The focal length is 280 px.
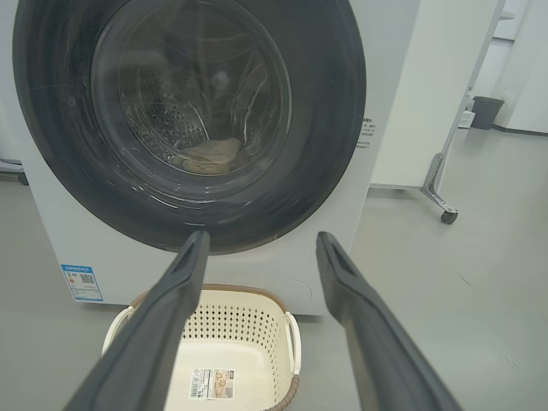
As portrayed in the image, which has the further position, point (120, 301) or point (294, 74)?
point (120, 301)

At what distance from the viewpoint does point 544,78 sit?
9.549 ft

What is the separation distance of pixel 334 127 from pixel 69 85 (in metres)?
0.391

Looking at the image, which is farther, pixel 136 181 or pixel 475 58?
pixel 475 58

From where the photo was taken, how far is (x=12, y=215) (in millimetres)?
937

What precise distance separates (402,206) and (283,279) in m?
0.874

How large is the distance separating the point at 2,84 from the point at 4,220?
2.658ft

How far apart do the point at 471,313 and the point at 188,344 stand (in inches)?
28.47

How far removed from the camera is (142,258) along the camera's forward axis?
0.555m

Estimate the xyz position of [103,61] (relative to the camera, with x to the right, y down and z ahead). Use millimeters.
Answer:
(-247, -208, 382)

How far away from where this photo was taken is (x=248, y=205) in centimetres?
47.3

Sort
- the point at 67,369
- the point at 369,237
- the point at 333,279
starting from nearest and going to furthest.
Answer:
the point at 333,279, the point at 67,369, the point at 369,237

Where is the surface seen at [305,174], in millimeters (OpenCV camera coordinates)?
(49, -49, 444)

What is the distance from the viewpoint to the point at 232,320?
0.582 metres

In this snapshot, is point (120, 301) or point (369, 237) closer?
point (120, 301)

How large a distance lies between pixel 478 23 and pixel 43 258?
5.315 feet

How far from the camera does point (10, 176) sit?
1.203 metres

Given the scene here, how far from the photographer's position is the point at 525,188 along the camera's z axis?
159.5 centimetres

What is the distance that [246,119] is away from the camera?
47.6cm

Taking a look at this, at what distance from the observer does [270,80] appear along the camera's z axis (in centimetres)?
41.7

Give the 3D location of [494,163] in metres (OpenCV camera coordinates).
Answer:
(1.528, -0.291, 1.960)

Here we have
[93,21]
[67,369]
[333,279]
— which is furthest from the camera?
[67,369]

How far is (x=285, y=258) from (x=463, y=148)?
2.325 metres
